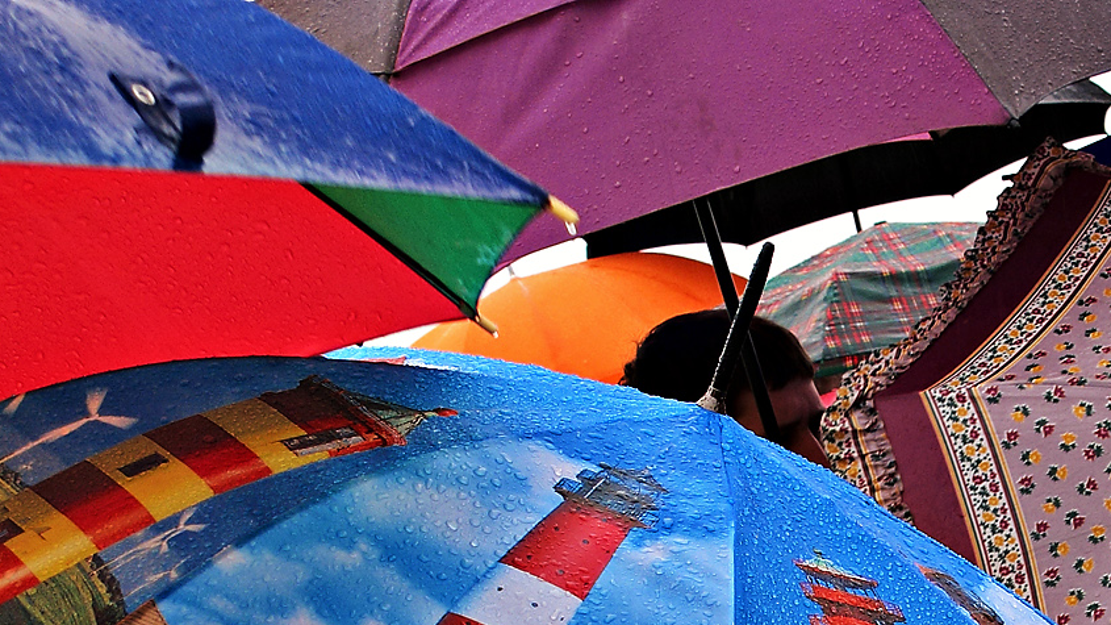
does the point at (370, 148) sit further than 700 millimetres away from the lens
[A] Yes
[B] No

[A]

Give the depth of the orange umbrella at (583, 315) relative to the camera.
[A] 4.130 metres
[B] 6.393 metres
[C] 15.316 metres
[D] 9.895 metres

[A]

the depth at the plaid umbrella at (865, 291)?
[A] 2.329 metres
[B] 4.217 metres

[B]

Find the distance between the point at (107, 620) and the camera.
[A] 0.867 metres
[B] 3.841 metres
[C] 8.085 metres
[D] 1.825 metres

[D]

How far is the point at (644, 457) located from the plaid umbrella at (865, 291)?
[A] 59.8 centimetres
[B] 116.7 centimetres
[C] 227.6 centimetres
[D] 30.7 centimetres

[C]

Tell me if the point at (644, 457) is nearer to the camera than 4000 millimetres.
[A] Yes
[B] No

[A]

